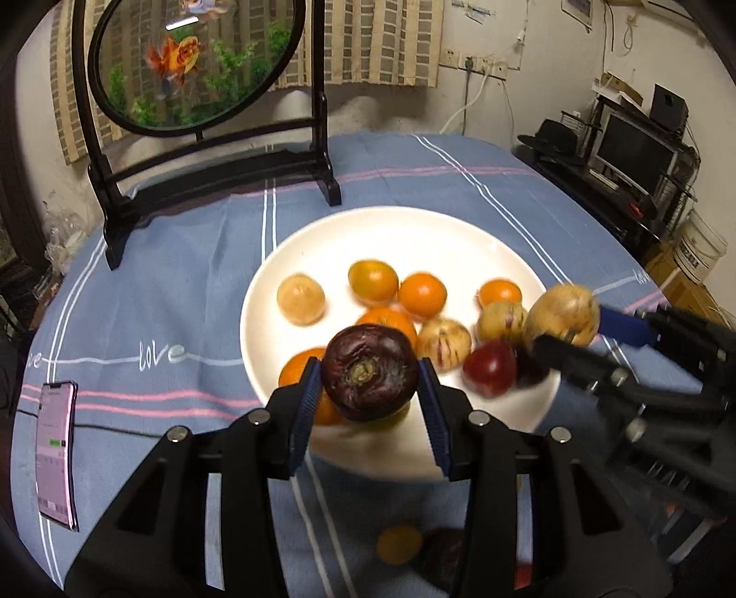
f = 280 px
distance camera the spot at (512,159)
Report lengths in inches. 19.5 in
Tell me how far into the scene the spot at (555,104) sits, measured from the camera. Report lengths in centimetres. 93.5 cm
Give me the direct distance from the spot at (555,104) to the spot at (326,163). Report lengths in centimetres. 137.8 cm
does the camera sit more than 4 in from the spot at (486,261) Yes
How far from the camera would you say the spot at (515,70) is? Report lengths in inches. 31.9 in
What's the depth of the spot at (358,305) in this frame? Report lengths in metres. 0.237 m
